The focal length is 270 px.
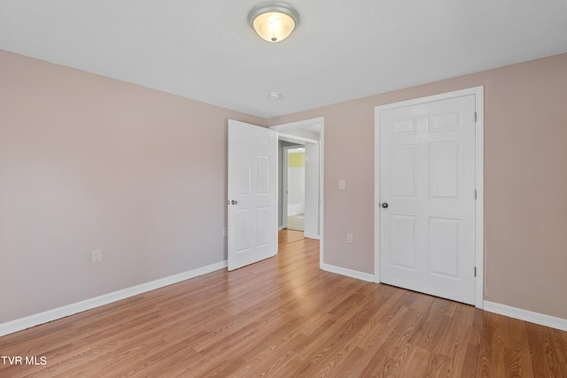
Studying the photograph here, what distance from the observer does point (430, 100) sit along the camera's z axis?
2.80 meters

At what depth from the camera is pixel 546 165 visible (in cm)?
223

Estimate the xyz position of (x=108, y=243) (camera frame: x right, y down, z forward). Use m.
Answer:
(-1.76, 0.55, 2.67)

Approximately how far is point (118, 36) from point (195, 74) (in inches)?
29.7

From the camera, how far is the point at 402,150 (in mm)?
2992

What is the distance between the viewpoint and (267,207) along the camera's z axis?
416 cm

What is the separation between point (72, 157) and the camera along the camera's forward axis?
244 centimetres

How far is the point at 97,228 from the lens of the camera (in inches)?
102

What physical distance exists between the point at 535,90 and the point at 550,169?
2.24 ft

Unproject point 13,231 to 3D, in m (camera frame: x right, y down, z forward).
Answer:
(-2.19, 0.35, 2.16)

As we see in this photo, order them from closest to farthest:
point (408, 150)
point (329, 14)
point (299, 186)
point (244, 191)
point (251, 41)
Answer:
point (329, 14), point (251, 41), point (408, 150), point (244, 191), point (299, 186)

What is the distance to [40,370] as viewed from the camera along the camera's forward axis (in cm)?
171

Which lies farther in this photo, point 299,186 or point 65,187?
point 299,186

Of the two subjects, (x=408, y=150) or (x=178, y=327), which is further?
(x=408, y=150)

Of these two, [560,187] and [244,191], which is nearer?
[560,187]

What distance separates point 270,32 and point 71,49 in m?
1.64

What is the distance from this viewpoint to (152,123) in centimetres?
300

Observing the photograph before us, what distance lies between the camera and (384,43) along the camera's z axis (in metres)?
2.02

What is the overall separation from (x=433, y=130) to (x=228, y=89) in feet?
7.46

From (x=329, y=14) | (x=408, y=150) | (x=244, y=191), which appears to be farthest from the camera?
(x=244, y=191)

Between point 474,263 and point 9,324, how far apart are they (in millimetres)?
4083

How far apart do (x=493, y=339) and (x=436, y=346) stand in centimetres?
48

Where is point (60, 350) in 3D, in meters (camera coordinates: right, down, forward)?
(-1.61, 1.17, 1.93)
